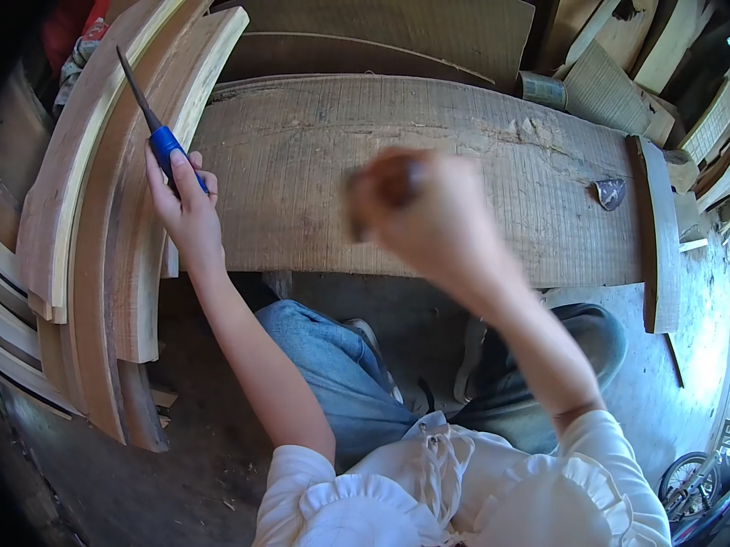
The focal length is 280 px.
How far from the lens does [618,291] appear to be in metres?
0.665

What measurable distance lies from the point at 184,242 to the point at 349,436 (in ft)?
1.005

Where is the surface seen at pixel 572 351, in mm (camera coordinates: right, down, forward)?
(173, 65, 181)

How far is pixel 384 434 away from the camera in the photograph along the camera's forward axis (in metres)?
0.365

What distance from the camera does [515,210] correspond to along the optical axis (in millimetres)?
347

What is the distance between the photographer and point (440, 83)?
355 mm

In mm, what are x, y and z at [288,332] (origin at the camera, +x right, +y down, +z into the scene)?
(-85, 65, 298)

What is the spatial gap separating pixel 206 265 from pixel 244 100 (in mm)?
309

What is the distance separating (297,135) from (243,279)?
0.255 metres

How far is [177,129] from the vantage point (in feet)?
0.789

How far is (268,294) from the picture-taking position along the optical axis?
19.52 inches

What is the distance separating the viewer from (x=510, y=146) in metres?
0.352

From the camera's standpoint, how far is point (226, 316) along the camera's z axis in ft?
0.725

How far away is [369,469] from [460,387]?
0.424 metres

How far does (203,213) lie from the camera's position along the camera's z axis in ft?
0.657

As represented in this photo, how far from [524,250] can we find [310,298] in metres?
0.476

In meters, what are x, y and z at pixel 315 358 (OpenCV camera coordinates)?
(-0.058, 0.097, 0.308)
